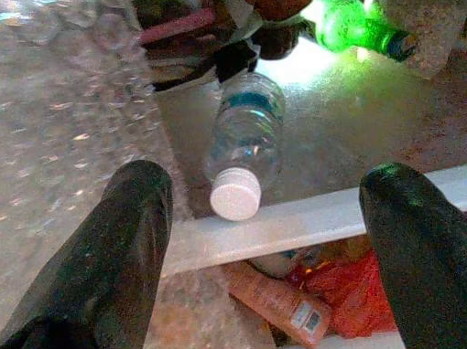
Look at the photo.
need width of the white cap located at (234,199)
I'd say 3.3 centimetres.
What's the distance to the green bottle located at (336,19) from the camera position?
It's roughly 46.6 centimetres from the lens.
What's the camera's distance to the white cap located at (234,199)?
The depth is 25.3 centimetres.
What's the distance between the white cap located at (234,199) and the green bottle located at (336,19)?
About 32.2 centimetres.
